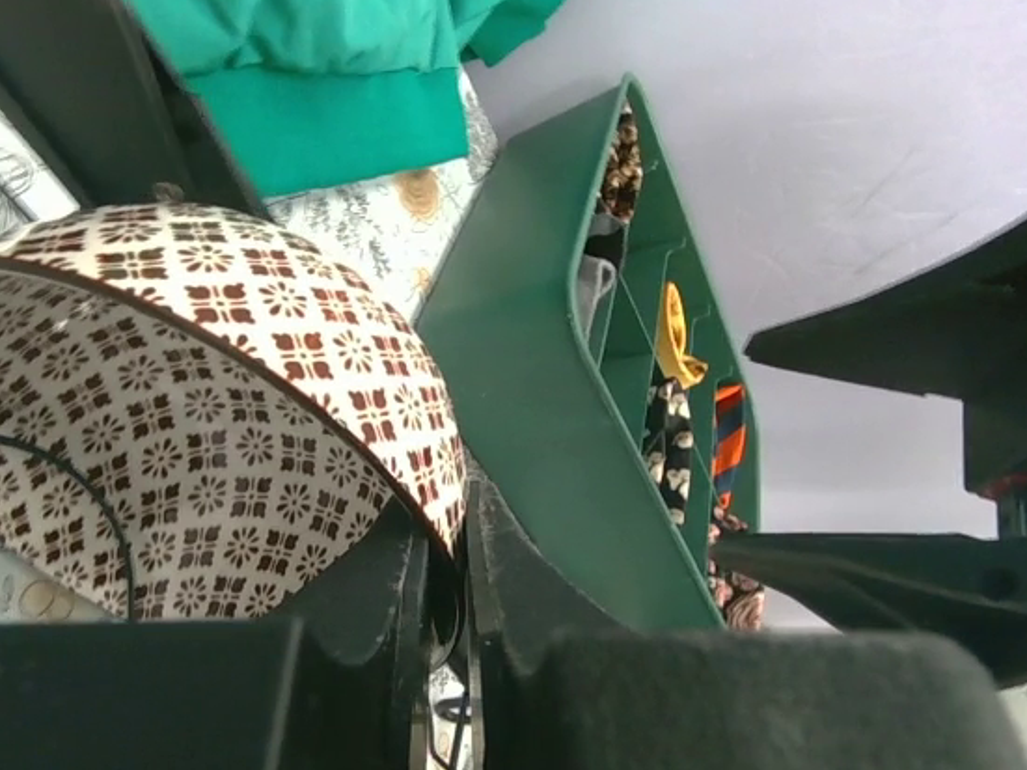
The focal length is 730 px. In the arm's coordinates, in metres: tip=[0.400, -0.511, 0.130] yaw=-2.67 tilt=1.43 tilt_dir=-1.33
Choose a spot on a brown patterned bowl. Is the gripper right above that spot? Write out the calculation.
Brown patterned bowl: pixel (164, 399)
Where the gripper would land: (288, 525)
Offset right in the picture ≈ -0.024 m
Offset up in the picture ≈ 0.028 m
Picture right, in the arm's axes = (cos(yaw), sin(yaw)) = (cos(-2.67), sin(-2.67)) = (-0.891, -0.454)
Picture up, in the arm's axes = (-sin(yaw), cos(yaw)) = (0.454, -0.891)
Move = offset right × picture right + offset up × picture up = -0.024 × (-0.891, -0.454) + 0.028 × (0.454, -0.891) = (0.034, -0.014) m
Target = tip + move = (0.400, -0.511) + (0.034, -0.014) = (0.434, -0.525) m
Distance to move = √(0.034² + (-0.014)²) = 0.037 m
Lined up (within 0.02 m)? 0.037 ≥ 0.02, so no
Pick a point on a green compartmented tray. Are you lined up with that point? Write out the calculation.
Green compartmented tray: pixel (550, 399)
Where the gripper would land: (288, 525)
Offset right in the picture ≈ 0.133 m
Offset up in the picture ≈ 0.083 m
Picture right, in the arm's axes = (cos(yaw), sin(yaw)) = (cos(-2.67), sin(-2.67)) = (-0.891, -0.454)
Picture up, in the arm's axes = (-sin(yaw), cos(yaw)) = (0.454, -0.891)
Move = offset right × picture right + offset up × picture up = 0.133 × (-0.891, -0.454) + 0.083 × (0.454, -0.891) = (-0.081, -0.134) m
Target = tip + move = (0.400, -0.511) + (-0.081, -0.134) = (0.319, -0.645) m
Distance to move = √((-0.081)² + (-0.134)²) = 0.157 m
Lined up (within 0.02 m)? 0.157 ≥ 0.02, so no
